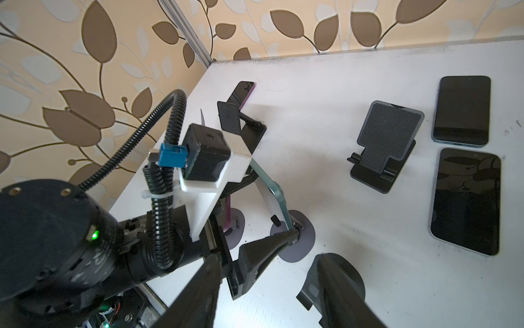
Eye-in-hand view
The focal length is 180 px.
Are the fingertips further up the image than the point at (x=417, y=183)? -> No.
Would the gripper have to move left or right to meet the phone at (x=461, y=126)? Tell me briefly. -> Right, as far as I can tell.
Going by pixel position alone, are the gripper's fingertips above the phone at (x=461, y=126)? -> No.
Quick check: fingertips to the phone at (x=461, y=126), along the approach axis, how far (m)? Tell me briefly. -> 0.253m more.
